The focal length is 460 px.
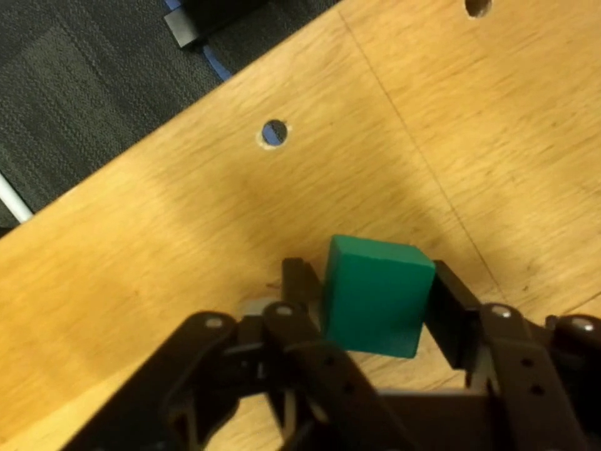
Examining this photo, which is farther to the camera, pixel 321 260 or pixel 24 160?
pixel 24 160

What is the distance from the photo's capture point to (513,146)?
6.55 inches

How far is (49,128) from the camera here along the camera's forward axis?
39.00 inches

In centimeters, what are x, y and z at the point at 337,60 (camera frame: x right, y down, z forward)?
(1.2, -5.6, 15.7)

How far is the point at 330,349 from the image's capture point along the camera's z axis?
10.1 centimetres

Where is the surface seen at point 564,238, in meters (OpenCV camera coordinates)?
(0.097, 0.005, 0.174)

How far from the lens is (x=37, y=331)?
17.3 cm

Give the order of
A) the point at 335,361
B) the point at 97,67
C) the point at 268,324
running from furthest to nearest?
the point at 97,67 → the point at 268,324 → the point at 335,361

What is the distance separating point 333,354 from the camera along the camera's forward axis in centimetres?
9.9

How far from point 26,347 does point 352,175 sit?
0.463ft

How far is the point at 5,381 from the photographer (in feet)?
0.580

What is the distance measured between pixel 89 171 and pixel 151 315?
948 mm

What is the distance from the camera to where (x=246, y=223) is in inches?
6.60

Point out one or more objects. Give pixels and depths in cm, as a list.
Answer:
- block [376,300]: 15.1 cm

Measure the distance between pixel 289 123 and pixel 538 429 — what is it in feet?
0.384

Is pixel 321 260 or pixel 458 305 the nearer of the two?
pixel 458 305

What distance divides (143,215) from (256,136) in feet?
0.165

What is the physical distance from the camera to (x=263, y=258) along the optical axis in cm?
17.1
